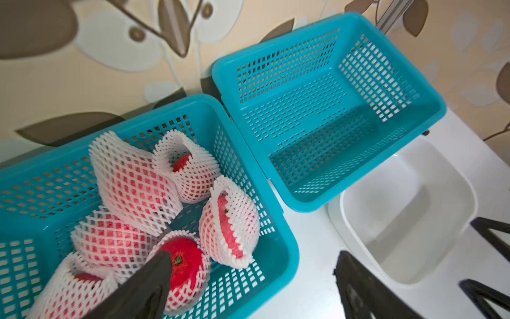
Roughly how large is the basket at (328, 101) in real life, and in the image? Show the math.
True span ≈ 26.0 cm
Edge pixels: (282, 35), (375, 166)
Apparent span = sqrt((375 - 282)^2 + (166 - 35)^2) = 161 px
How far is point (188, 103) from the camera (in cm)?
25.9
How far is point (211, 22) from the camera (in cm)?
24.2
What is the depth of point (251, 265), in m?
0.25
